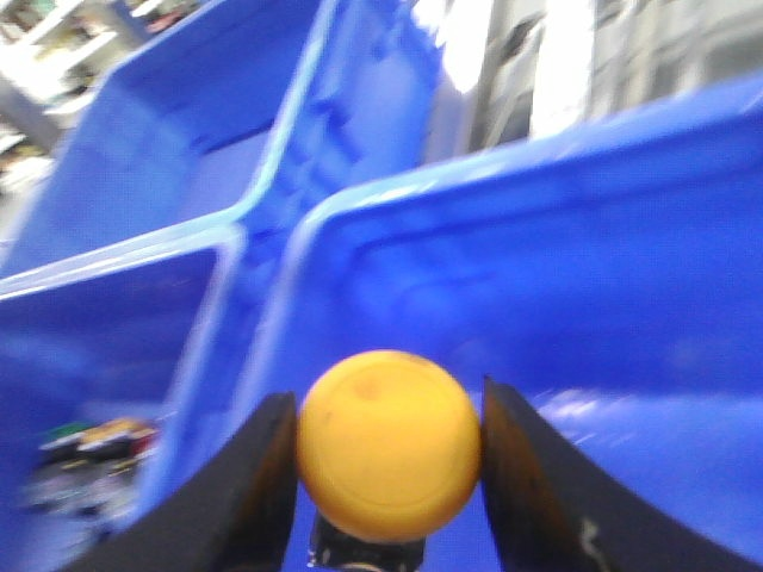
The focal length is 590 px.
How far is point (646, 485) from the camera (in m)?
0.308
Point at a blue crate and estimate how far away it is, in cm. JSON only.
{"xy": [266, 106], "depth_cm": 72.7}
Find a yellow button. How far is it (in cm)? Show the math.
Pixel: (388, 434)
Edge pixels: (388, 350), (388, 541)
Size in the image = 541 - 350 = 191 px
Real size ≈ 3.6 cm
Depth = focal length × real size / size in the image = 590 × 3.6 / 191 = 11.1 cm
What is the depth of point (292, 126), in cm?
39.7
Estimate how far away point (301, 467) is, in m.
0.110
